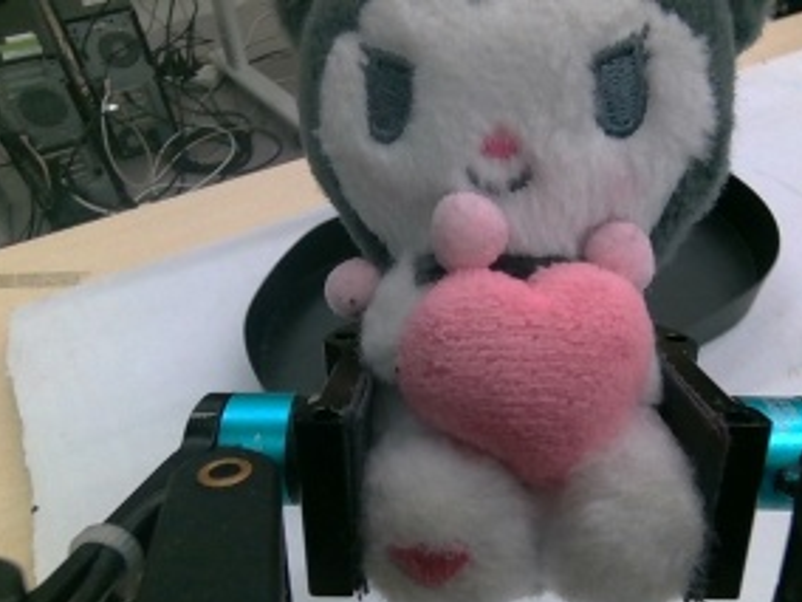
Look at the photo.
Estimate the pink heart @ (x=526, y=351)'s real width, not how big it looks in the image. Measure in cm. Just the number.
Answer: 3.0
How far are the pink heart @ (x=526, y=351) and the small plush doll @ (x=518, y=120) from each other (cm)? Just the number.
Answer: 3.2
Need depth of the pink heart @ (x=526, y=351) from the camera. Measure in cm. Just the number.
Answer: 7.5
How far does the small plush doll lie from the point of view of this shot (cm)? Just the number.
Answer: 8.2
